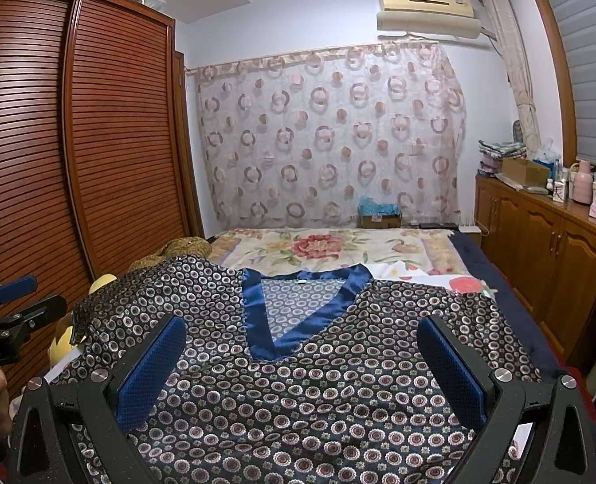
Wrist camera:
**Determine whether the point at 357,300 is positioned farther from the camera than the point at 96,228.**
no

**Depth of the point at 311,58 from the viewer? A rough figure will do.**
It's 1.8 meters away.

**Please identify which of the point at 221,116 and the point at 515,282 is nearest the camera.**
Looks like the point at 515,282.

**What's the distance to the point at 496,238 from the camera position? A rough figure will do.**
Approximately 1.6 meters.

